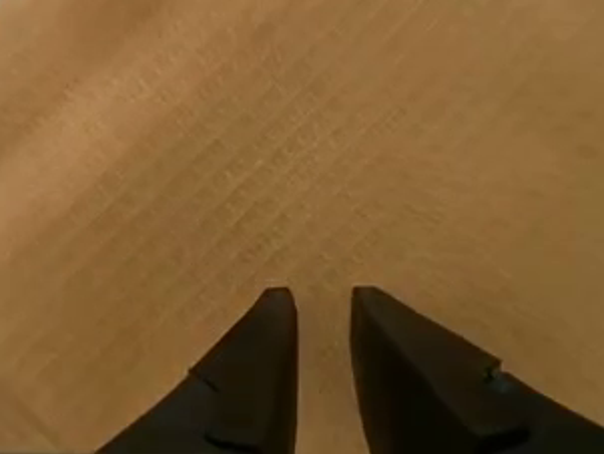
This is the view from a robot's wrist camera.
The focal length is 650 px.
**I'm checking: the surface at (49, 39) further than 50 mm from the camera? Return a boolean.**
true

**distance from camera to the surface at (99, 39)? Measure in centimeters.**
11.9 cm

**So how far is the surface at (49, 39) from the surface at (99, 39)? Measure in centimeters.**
1.0 cm

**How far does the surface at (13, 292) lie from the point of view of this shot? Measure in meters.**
0.122 m

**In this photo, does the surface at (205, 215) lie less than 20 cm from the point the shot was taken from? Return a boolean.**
true

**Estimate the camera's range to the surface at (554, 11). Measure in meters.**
0.112 m

